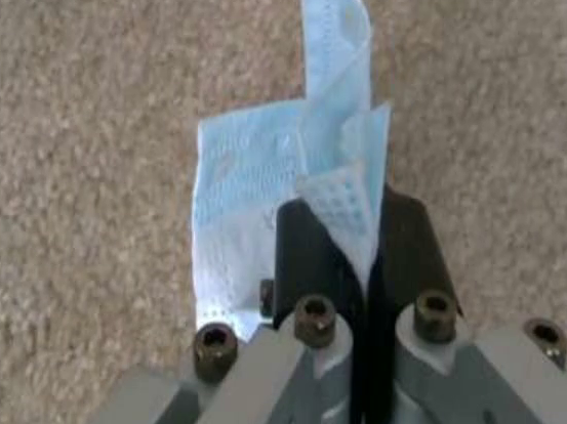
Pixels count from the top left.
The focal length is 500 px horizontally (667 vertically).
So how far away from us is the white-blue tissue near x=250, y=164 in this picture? 5.1 inches, roughly.
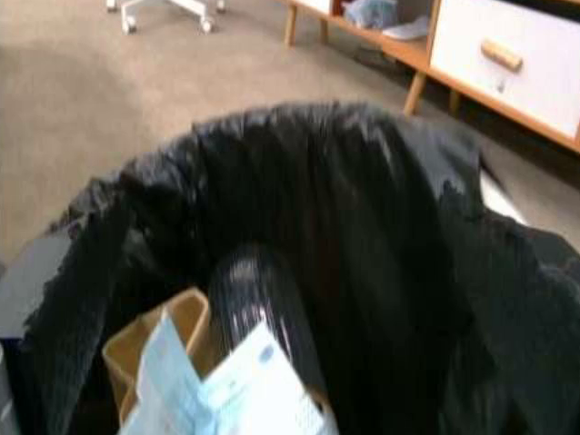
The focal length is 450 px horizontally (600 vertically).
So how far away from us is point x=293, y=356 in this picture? 7.9 inches, roughly.
